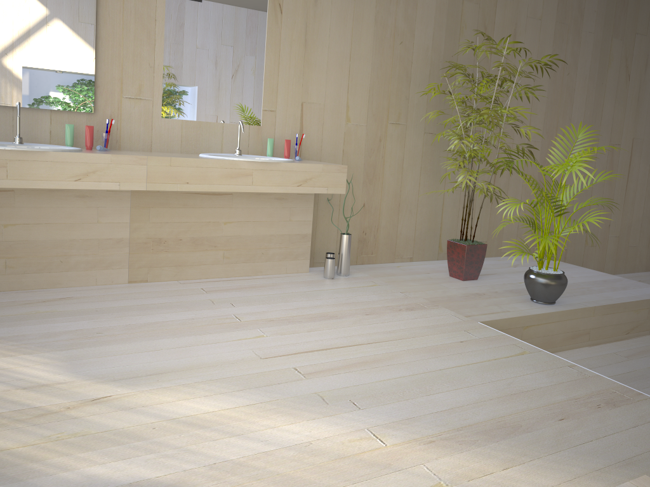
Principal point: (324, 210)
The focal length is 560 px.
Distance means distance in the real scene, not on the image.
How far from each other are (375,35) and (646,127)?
11.4ft

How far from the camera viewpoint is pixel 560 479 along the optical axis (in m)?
1.61

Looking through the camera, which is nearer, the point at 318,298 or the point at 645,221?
the point at 318,298

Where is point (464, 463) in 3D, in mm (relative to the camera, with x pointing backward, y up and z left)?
(-1660, -751, -413)

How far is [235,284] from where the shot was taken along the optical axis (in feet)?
11.4

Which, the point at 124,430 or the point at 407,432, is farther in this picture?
the point at 407,432

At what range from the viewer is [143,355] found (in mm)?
2282

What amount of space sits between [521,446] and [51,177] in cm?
230

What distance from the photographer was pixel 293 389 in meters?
2.07

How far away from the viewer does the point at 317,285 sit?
3571 mm

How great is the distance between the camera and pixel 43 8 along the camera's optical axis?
9.80 ft

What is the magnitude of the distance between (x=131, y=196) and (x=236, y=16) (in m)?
1.30

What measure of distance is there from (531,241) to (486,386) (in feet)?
10.7

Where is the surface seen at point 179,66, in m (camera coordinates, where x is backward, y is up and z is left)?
(-3.41, 0.87, 0.88)

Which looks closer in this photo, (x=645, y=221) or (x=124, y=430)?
(x=124, y=430)

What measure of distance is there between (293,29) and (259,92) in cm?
49

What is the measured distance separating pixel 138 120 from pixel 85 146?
1.10 ft

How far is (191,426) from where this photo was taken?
1.76 metres

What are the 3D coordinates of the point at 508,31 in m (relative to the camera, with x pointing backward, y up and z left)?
(-4.69, 1.49, -1.53)

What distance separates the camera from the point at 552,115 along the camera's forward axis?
509 cm

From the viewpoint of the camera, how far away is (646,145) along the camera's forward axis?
19.3ft

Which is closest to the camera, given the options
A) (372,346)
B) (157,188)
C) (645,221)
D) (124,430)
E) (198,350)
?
(124,430)

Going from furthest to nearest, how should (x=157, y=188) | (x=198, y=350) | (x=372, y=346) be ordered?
1. (x=157, y=188)
2. (x=372, y=346)
3. (x=198, y=350)
